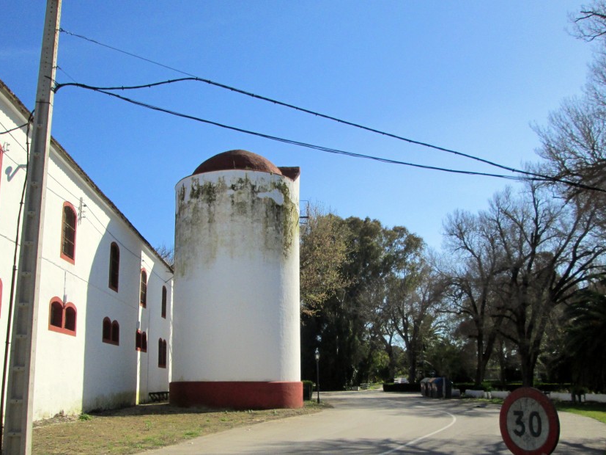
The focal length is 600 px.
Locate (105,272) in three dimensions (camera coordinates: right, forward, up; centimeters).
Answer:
(-761, 2305, -174)

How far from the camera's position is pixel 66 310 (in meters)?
18.7

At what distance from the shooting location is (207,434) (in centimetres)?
1520

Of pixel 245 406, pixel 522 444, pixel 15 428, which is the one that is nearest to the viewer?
pixel 522 444

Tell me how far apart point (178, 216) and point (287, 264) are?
17.1 feet

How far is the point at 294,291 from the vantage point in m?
25.2

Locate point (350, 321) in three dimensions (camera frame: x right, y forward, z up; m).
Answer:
(4.22, 53.98, -8.30)

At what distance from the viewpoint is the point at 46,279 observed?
17042mm

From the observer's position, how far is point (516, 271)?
36550 mm

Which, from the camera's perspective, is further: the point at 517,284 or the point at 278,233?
the point at 517,284

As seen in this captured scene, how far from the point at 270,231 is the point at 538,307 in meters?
18.3

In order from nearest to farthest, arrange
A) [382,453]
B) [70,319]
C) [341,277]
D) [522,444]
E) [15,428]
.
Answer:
[522,444] → [15,428] → [382,453] → [70,319] → [341,277]

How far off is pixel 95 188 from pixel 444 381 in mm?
26833

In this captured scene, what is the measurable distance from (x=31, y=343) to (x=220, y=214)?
16514 mm

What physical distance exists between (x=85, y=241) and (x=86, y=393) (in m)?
5.17

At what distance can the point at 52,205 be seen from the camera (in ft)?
58.3

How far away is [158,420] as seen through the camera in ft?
61.5

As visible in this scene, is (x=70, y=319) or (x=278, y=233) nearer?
(x=70, y=319)

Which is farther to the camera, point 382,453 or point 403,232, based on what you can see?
point 403,232

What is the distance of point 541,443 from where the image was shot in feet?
19.0

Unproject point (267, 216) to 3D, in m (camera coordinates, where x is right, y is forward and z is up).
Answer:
(-1.48, 24.87, 0.44)

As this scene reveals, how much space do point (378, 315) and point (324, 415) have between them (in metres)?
35.3

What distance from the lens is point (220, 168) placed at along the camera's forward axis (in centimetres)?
2527
